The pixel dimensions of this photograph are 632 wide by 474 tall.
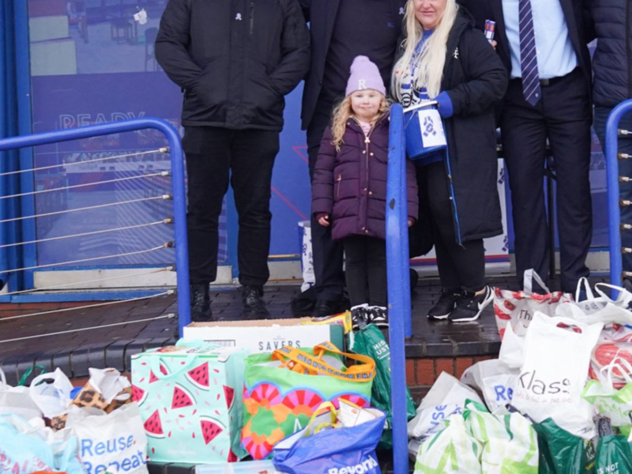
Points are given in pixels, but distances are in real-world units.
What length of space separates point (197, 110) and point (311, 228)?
0.79 m

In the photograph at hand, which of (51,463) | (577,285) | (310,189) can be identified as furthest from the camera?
(310,189)

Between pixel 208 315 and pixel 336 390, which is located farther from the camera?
pixel 208 315

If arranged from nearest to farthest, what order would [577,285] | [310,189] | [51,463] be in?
[51,463]
[577,285]
[310,189]

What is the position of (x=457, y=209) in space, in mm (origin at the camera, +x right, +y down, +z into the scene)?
(648, -126, 5583)

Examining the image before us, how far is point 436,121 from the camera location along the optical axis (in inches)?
216

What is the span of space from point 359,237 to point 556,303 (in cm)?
98

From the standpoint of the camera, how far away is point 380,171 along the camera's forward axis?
550 cm

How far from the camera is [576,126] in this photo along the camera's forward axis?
19.6 feet

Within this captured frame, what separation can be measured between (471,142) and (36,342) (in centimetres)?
233

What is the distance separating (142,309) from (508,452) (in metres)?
3.06

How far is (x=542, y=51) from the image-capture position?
5.94 metres

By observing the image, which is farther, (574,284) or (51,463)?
(574,284)

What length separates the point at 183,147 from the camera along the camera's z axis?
632 centimetres

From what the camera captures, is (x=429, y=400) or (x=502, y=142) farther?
(x=502, y=142)

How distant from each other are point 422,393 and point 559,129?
1.67 m

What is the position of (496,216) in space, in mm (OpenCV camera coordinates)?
(832, -97, 5585)

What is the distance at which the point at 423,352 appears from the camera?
511 cm

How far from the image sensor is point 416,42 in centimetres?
582

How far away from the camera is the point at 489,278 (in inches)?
279

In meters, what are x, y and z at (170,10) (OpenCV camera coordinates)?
(-0.70, -1.10, 6.09)

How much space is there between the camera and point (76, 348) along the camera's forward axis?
5472 millimetres

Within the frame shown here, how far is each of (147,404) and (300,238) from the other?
268 centimetres
